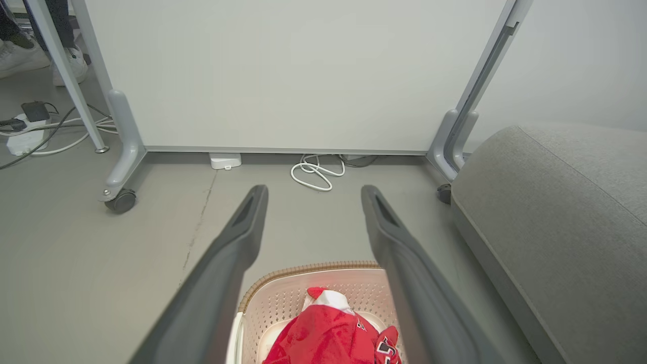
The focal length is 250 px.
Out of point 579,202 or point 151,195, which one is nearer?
point 579,202

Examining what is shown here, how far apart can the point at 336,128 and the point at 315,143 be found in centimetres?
8.2

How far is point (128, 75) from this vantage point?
1.899ft

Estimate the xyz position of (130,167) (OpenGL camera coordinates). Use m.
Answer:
(-0.510, 0.017, -0.642)

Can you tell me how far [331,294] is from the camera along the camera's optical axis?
0.326 metres

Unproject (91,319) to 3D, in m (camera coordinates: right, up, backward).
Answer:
(-0.423, -0.268, -0.425)

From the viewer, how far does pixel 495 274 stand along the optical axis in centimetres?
51.5

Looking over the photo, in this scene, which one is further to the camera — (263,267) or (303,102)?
(303,102)

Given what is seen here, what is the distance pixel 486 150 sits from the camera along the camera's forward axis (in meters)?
0.559

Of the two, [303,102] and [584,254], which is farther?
[303,102]

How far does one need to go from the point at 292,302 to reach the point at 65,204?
64.6cm

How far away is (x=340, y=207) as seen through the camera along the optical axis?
2.372 feet

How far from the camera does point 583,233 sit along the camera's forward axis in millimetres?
353

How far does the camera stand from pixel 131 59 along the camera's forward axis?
55.6cm

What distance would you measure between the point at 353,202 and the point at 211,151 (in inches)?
17.96

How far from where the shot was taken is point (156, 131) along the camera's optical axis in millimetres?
681

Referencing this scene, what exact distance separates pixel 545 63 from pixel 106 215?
50.74 inches

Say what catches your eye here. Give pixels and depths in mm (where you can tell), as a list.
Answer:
- power strip (25,136)
- clothing (331,333): 305 mm
